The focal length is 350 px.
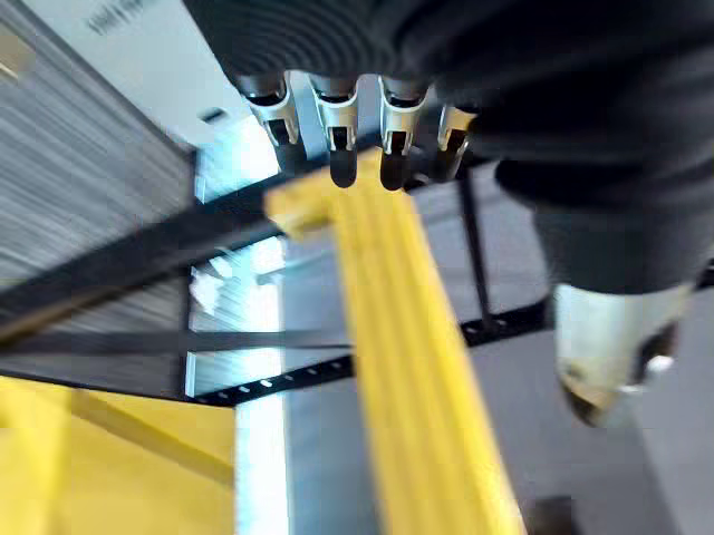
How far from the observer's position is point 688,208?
8.9cm

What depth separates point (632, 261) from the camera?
0.369ft

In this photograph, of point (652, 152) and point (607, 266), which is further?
point (607, 266)

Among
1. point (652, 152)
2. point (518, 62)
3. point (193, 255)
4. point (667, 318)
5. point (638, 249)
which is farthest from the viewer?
point (193, 255)

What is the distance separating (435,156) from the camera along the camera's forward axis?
160 mm

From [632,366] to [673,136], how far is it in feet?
0.541

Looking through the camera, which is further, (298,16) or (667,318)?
(667,318)

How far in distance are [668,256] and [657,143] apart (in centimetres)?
5.4

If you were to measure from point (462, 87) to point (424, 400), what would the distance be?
0.126 m

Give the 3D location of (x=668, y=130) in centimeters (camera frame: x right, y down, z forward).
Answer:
(5.9, -3.1, 6.8)

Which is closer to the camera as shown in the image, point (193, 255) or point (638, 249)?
point (638, 249)

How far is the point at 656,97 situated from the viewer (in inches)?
2.44

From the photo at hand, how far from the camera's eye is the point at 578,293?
143 millimetres

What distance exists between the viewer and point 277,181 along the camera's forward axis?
9.07 inches

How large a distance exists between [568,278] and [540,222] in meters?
0.038

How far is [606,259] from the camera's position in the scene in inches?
4.51

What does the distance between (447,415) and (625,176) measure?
0.105 meters

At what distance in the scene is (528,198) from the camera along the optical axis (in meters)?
0.077

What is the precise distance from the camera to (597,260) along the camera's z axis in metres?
0.117

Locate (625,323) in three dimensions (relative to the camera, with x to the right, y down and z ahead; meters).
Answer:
(0.111, 0.015, 0.149)

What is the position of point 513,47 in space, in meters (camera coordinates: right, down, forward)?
(0.018, -0.030, 0.043)

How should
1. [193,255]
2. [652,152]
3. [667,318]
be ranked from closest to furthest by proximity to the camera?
[652,152]
[667,318]
[193,255]

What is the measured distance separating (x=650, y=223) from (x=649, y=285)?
41 mm
